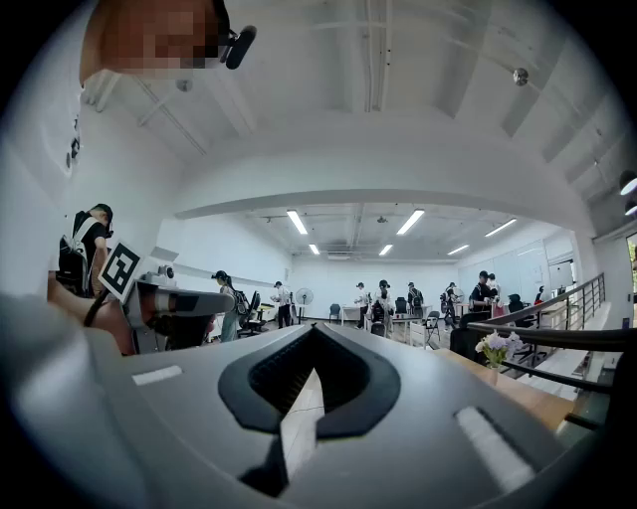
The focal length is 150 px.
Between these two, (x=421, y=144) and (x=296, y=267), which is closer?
(x=421, y=144)

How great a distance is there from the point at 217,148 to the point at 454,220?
21.009 ft

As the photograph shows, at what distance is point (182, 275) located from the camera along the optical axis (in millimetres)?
2282

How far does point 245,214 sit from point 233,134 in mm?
2445

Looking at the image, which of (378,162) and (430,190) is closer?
(430,190)

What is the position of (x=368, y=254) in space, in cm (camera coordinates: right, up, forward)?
(199.3, -14.7, 580.3)

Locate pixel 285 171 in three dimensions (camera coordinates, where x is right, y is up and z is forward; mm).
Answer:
(-348, 830, 1430)

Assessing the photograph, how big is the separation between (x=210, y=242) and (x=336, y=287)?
14.902 ft

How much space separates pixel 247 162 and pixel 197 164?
3.832 ft

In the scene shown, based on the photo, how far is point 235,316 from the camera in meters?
1.975

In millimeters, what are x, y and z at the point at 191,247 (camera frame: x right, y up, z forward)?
(-2511, 84, 2446)

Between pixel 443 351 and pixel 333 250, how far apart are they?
5.187 meters

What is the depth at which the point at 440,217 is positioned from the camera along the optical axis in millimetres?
3769

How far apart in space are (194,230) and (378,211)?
4.626 metres

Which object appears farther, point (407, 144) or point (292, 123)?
point (292, 123)

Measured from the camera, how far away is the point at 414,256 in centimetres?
547.0

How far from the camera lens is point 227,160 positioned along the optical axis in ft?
5.491

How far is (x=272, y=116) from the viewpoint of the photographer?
1.635 metres

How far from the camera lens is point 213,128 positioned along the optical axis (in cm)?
160.6

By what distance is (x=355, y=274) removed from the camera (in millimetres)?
5783

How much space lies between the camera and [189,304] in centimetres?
14.8

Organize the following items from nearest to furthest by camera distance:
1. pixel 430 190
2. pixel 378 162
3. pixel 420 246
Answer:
pixel 430 190
pixel 378 162
pixel 420 246

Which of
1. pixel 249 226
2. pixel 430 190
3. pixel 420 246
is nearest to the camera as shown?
pixel 430 190
